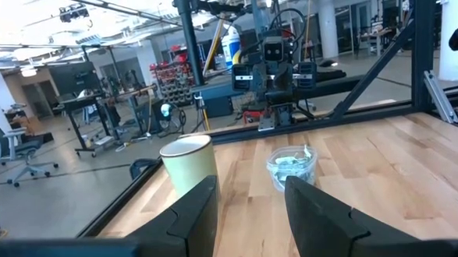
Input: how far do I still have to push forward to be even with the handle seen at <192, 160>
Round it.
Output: To be level with the handle seen at <192, 160>, the gripper must still advance 27 cm.
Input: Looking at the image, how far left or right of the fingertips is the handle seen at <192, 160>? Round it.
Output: The left-right offset of the handle seen at <192, 160> with respect to the end effector is 7 cm left.
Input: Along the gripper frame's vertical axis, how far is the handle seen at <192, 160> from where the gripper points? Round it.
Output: The gripper's vertical error to the handle seen at <192, 160>, expressed in its own frame, is 11 cm down.
